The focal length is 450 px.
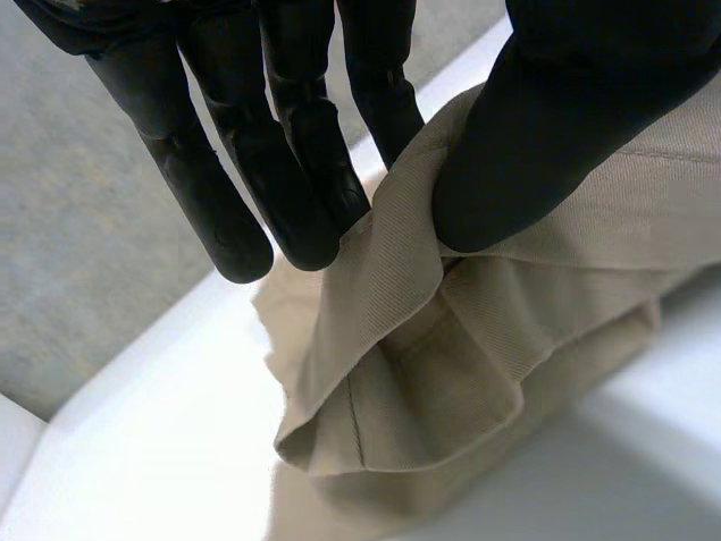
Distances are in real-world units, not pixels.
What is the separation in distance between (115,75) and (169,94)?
0.011m

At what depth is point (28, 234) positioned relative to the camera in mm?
569

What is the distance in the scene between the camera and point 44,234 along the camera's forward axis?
575 mm

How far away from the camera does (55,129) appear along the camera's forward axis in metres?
0.555

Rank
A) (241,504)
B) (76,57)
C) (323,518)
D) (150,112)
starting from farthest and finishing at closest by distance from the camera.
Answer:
(76,57) > (241,504) > (323,518) > (150,112)

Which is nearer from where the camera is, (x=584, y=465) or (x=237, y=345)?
(x=584, y=465)

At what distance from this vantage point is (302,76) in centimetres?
13.0

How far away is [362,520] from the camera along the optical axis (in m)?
0.172

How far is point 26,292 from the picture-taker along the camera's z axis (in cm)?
58.2

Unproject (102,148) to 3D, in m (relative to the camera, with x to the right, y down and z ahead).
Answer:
(-0.336, -0.160, 0.578)

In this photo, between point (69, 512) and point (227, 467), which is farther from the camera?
point (69, 512)

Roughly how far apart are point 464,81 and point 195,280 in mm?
474

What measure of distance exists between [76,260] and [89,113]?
192mm

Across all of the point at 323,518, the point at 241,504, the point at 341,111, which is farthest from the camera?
the point at 341,111

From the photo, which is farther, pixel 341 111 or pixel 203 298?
pixel 341 111

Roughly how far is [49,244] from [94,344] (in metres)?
0.150

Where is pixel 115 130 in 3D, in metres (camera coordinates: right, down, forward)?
(-0.320, -0.183, 0.579)

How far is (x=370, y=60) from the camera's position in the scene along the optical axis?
0.456 feet

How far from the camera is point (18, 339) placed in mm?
590

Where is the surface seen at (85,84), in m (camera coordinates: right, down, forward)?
(-0.345, -0.234, 0.557)

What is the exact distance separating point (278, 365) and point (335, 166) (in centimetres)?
20.5

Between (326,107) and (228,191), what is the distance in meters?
0.042

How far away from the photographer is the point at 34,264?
22.77 inches
